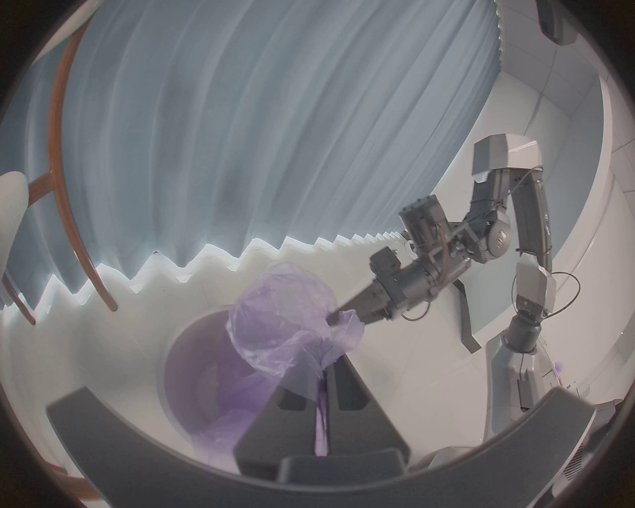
Prompt: Which is the more distant of pixel (178, 370) and pixel (442, 198)?
Response: Pixel (442, 198).

Prompt: Estimate the camera's range to pixel (326, 204).
Response: Roughly 89 cm.

Prompt: distance from pixel (326, 204) to pixel (442, 198)?
Response: Roughly 159 cm.

